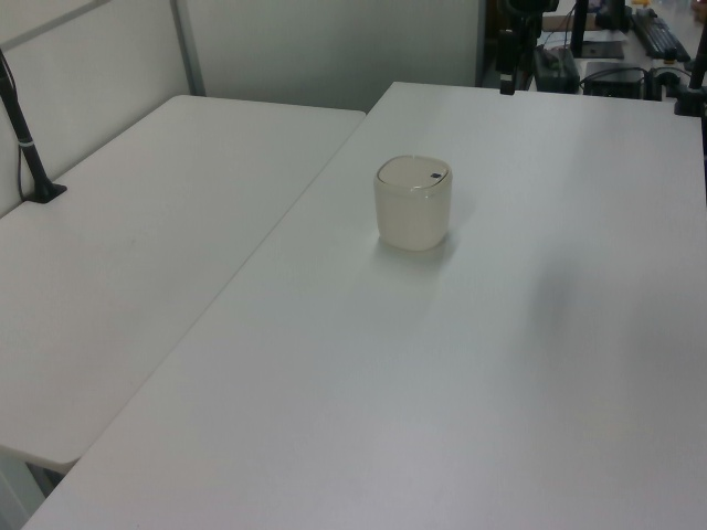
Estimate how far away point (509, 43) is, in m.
0.949
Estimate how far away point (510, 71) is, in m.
0.967
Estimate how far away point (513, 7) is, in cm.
94.9
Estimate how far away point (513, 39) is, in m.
0.943
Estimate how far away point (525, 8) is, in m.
0.943
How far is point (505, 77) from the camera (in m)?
0.997
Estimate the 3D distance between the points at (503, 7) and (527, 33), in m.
0.053
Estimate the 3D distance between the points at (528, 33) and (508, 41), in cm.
5.0
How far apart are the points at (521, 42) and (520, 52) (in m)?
0.016
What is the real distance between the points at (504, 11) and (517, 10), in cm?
2.1
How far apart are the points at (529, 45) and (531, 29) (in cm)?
7.9
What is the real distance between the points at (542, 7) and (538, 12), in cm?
0.9
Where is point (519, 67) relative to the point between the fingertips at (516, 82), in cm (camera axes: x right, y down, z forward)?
1.2, -3.1, 3.0
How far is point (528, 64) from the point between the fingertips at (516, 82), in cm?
4.6
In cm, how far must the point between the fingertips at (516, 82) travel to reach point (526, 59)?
4.8
